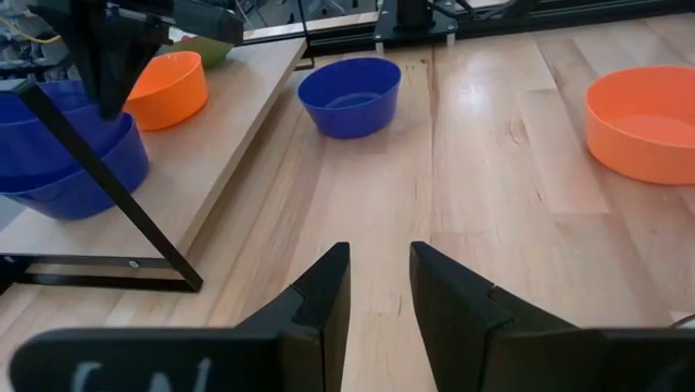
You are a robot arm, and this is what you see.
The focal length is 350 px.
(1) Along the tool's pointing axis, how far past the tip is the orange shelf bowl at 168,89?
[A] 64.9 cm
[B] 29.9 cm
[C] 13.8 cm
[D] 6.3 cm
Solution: [B]
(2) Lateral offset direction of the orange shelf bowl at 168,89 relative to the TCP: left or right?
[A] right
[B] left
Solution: [B]
